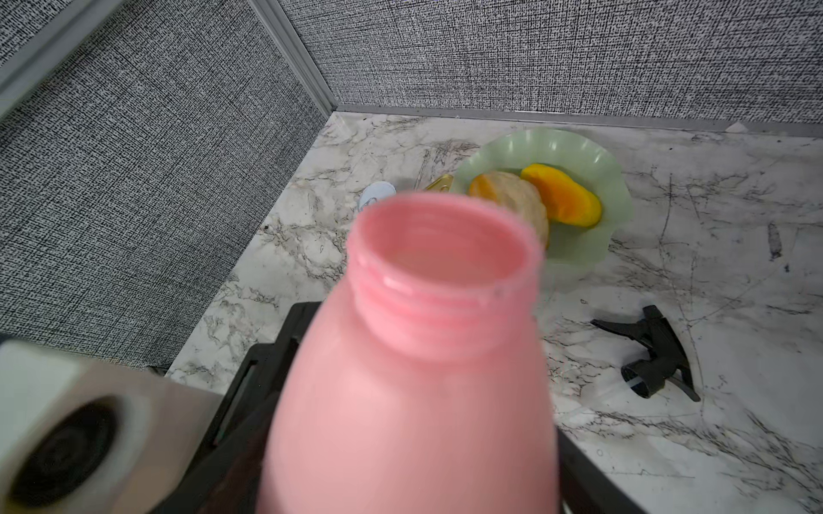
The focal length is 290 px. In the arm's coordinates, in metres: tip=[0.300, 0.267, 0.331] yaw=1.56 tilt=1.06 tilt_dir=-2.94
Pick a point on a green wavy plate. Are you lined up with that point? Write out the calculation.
Green wavy plate: at (561, 148)
Where the gripper would land, going straight down: (496, 435)
Error right in the image ≈ 0.150 m
Error up in the image ≈ 0.332 m
Image right, in the arm's axes = (cos(yaw), sin(yaw)) = (cos(1.56), sin(1.56)) = (0.011, 1.000)
Image up, in the arm's axes = (-sin(yaw), cos(yaw)) = (-1.000, 0.011)
Move = error right * image right + error up * image up = 0.150 * (0.011, 1.000) + 0.332 * (-1.000, 0.011) = (-0.330, 0.154) m
New position = tip + move = (0.300, 0.267) + (-0.330, 0.154) = (-0.030, 0.421) m
Distance to move = sqrt((-0.330)^2 + 0.154^2) = 0.364 m
Lined up (within 0.02 m)? 0.364 >= 0.02, so no
